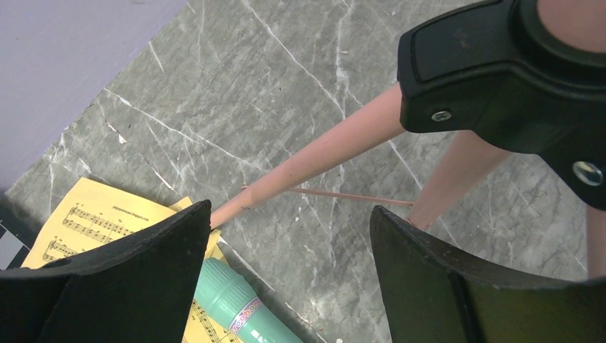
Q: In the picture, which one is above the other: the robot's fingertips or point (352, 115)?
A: Point (352, 115) appears above the robot's fingertips in the picture.
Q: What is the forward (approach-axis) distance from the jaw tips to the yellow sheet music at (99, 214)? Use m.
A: 0.104 m from the fingertips.
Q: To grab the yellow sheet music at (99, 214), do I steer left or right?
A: The answer is left.
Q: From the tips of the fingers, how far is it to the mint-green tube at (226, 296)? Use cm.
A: 16.9 cm.
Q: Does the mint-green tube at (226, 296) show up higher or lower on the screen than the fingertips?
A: The mint-green tube at (226, 296) is lower in the shot.
